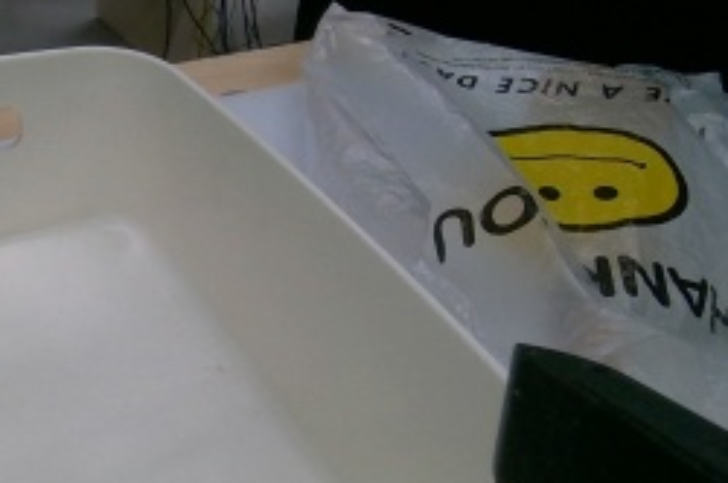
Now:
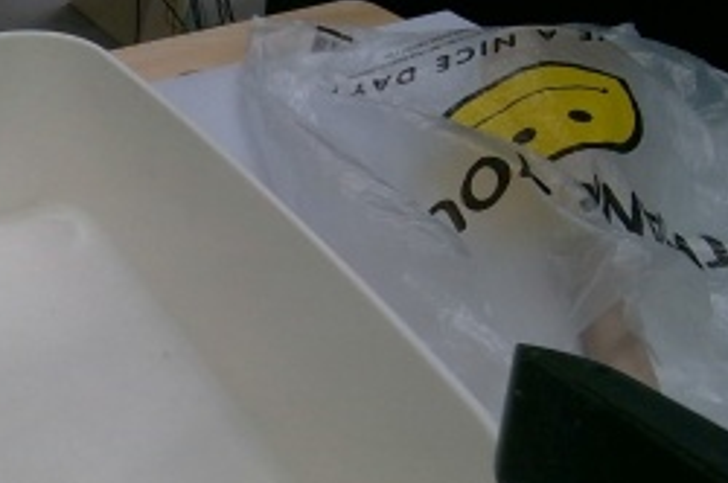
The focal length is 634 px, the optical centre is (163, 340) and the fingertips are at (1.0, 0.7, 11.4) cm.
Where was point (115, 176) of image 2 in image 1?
[174, 189]
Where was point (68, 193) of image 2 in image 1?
[123, 204]
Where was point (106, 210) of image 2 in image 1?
[161, 222]
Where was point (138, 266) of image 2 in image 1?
[190, 277]
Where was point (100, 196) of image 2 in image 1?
[156, 208]
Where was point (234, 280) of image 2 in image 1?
[293, 293]
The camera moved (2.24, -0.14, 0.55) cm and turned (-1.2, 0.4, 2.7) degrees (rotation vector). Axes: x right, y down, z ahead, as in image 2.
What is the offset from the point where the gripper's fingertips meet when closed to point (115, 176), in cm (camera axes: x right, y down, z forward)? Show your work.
In image 1: (174, 189)
Lens distortion: small
Without the rotation = (174, 189) rotated by (1.2, -0.4, -2.7) degrees = (162, 175)
Parallax in x = 162 - 115 = 47 px
Pixels from centre = 162 - 163 = -1 px
Depth = (focal length * move right - pixels from centre * move ahead) / parallax = (634 * 2.24 - (-1) * 0.55) / 47 = (1420.16 - (-0.55)) / 47 = 1420.71 / 47 = 30.2 cm
Right of the camera = (x - centre x) * depth / focal length = (115 - 163) * 30.2 / 634 = -2.3 cm
Down from the camera = (y - centre y) * depth / focal length = (176 - 340) * 30.2 / 634 = -7.8 cm
From the fingertips = (right, down, depth) - fingertips = (-2.3, -7.8, 30.2) - (1.0, 0.7, 11.4) = (-3.3, -8.5, 18.8) cm
Between the fingers? no
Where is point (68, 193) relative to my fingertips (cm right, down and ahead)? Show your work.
In image 1: (123, 204)
Lens distortion: small
Without the rotation = (123, 204) rotated by (1.2, -0.4, -2.7) degrees = (112, 192)
Parallax in x = 112 - 68 = 44 px
Pixels from centre = 112 - 163 = -51 px
Depth = (focal length * move right - pixels from centre * move ahead) / parallax = (634 * 2.24 - (-51) * 0.55) / 44 = (1420.16 - (-28.05)) / 44 = 1448.21 / 44 = 32.9 cm
Right of the camera = (x - centre x) * depth / focal length = (68 - 163) * 32.9 / 634 = -4.9 cm
Down from the camera = (y - centre y) * depth / focal length = (193 - 340) * 32.9 / 634 = -7.6 cm
From the fingertips = (right, down, depth) - fingertips = (-4.9, -7.6, 32.9) - (1.0, 0.7, 11.4) = (-5.9, -8.3, 21.5) cm
Between the fingers? no
